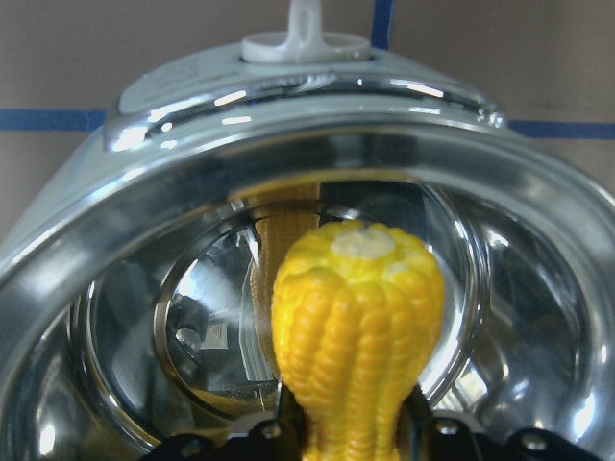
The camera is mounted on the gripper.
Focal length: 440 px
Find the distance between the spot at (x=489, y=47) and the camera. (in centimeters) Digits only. 24.5
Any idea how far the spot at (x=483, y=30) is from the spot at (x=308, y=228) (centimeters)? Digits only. 15.4
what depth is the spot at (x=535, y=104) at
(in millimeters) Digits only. 263
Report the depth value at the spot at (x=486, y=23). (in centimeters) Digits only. 24.0
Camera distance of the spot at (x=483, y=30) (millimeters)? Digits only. 241
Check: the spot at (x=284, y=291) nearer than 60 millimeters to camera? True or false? false
